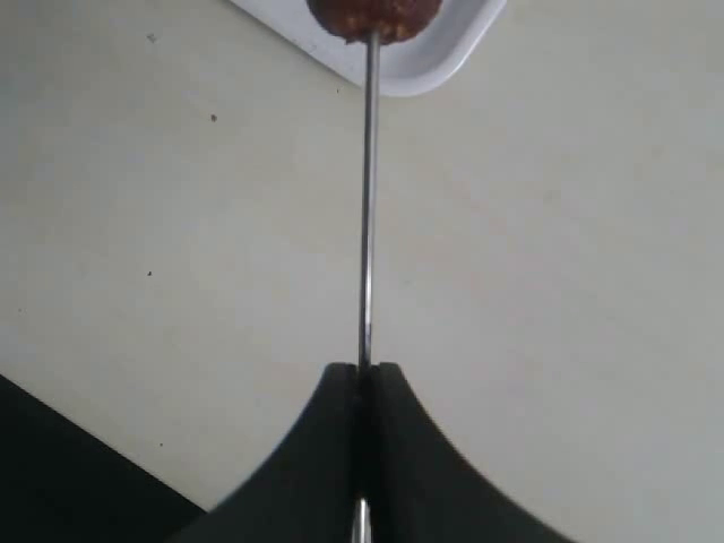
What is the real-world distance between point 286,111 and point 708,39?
6.73 inches

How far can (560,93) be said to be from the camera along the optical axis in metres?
0.227

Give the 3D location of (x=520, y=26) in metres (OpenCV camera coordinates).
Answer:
(0.065, -0.090, 0.228)

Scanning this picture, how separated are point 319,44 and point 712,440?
0.751 feet

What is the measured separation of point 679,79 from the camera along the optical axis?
0.716ft

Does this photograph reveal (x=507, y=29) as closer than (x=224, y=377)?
Yes

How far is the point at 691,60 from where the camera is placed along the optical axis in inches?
8.54

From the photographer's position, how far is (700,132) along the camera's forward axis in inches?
8.60

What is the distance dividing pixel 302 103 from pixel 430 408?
147mm

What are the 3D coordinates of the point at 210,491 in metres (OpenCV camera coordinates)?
(-0.073, 0.118, 0.274)

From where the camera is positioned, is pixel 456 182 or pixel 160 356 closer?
pixel 456 182

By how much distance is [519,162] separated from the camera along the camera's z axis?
23.2cm

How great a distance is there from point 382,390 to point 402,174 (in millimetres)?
153

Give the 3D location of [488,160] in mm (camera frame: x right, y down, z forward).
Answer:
(54, -38, 235)

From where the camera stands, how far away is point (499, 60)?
9.07 inches

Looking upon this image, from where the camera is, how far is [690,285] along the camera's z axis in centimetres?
22.4

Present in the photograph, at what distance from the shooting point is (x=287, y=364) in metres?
0.260

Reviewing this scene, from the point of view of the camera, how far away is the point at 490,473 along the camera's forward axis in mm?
246

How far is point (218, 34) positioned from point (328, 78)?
0.181 ft

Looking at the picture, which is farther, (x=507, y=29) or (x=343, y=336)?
(x=343, y=336)

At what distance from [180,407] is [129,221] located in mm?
94
